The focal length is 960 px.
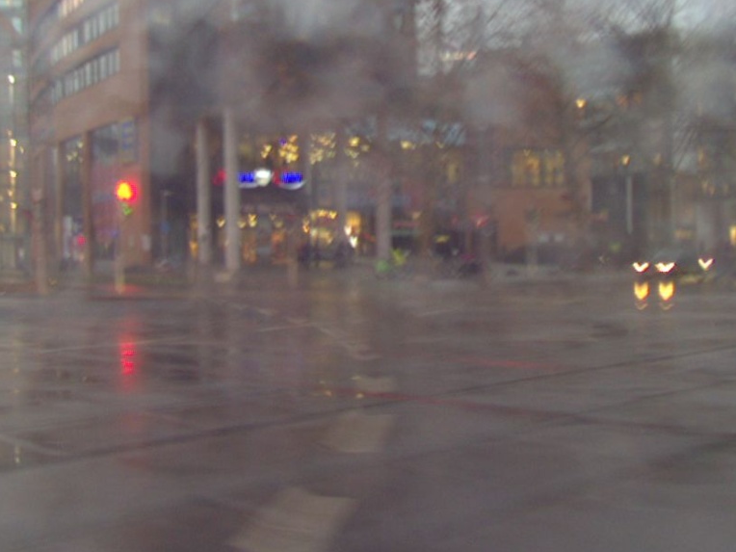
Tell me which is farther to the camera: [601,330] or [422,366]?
[601,330]

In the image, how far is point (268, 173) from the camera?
67676 mm

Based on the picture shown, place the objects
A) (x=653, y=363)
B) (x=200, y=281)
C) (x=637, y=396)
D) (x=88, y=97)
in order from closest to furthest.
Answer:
(x=637, y=396), (x=653, y=363), (x=200, y=281), (x=88, y=97)

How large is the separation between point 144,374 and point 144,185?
177 feet

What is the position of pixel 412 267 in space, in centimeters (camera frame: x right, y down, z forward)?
(209, -41, 4762)

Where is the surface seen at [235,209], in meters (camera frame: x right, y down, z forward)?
(-7.81, -3.79, 55.67)

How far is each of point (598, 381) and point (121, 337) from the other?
8458 millimetres

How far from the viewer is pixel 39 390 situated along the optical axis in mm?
9573

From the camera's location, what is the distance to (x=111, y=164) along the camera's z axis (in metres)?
67.6

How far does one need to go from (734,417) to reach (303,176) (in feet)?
202

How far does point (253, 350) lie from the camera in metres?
13.5

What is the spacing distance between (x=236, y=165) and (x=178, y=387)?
46.7m

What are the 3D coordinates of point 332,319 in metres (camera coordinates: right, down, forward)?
(-0.73, 0.82, 18.94)

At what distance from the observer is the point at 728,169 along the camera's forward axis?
228ft

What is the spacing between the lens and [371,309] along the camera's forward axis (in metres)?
21.8

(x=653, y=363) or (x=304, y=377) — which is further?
(x=653, y=363)

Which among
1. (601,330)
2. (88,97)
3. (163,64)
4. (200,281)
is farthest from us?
(88,97)

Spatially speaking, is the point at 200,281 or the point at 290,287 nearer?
the point at 290,287

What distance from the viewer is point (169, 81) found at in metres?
65.9

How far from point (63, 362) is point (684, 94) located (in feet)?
151

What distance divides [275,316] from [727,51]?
40556 millimetres

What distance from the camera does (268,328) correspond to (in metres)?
17.1

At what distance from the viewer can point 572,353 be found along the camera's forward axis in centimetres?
1290
